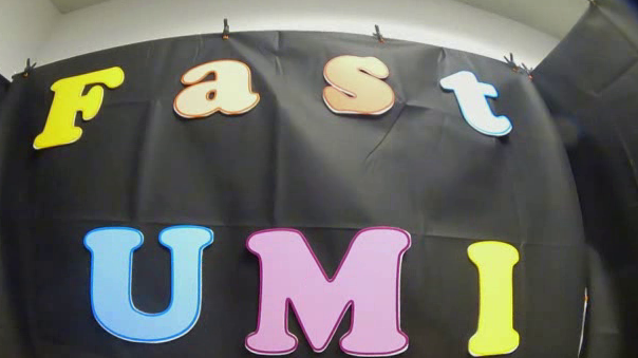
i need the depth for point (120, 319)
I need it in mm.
634 mm

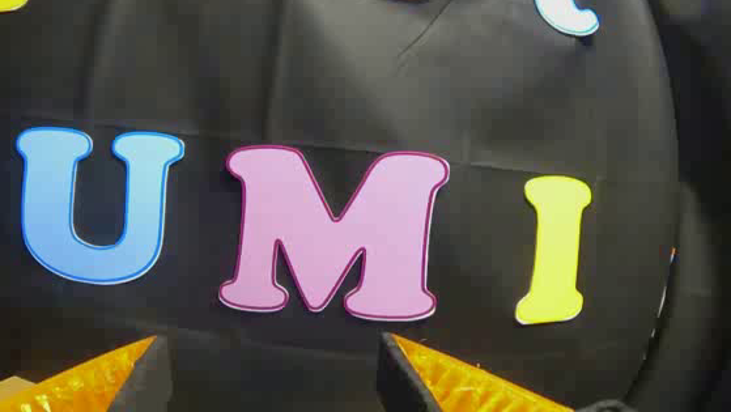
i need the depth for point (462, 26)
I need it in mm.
767 mm

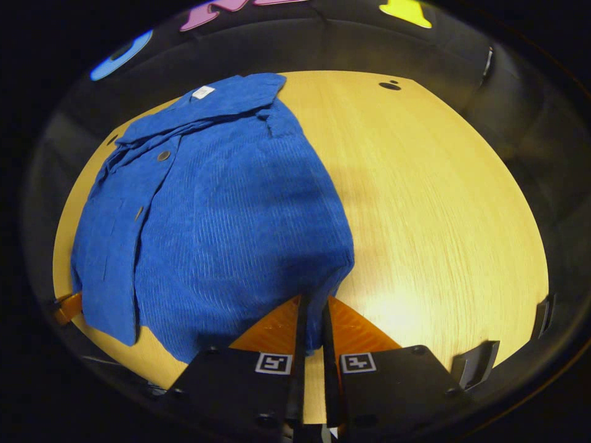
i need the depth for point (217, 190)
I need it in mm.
191 mm

